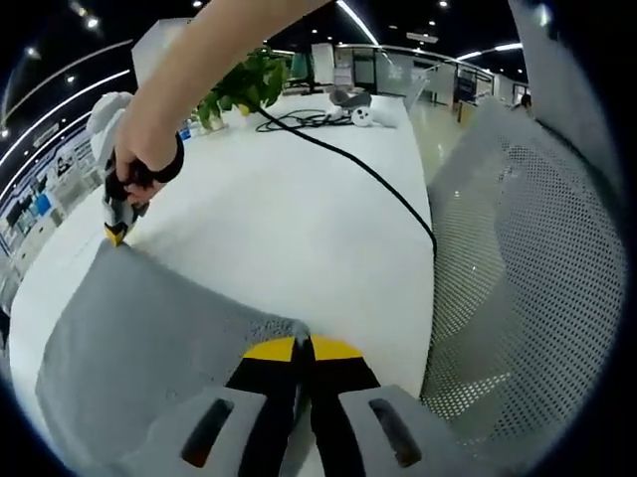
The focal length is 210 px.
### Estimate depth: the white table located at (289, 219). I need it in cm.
23.9

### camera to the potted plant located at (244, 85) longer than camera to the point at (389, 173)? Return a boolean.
True

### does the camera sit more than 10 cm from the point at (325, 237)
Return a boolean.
True

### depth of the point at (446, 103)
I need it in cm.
399.1

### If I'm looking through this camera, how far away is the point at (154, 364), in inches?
4.4

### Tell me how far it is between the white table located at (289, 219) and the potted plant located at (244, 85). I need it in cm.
56.8

